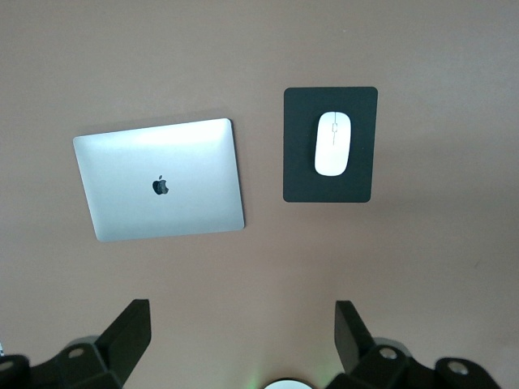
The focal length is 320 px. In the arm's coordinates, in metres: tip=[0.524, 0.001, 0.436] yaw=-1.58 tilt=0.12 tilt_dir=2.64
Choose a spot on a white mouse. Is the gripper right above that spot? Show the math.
White mouse: at (334, 130)
Spot straight below the gripper: (270, 185)
Gap right in the picture ≈ 0.114 m
Gap up in the picture ≈ 0.099 m
Picture right, in the arm's axes = (cos(yaw), sin(yaw)) = (cos(-1.58), sin(-1.58)) = (-0.009, -1.000)
Picture up, in the arm's axes = (-sin(yaw), cos(yaw)) = (1.000, -0.009)
Move = gap right * picture right + gap up * picture up = 0.114 * (-0.009, -1.000) + 0.099 * (1.000, -0.009) = (0.098, -0.115) m
Goal = tip + move = (0.524, 0.001) + (0.098, -0.115) = (0.622, -0.114) m
Distance to move = sqrt(0.098^2 + (-0.115)^2) = 0.151 m
Lined up (within 0.02 m)? 0.151 >= 0.02, so no
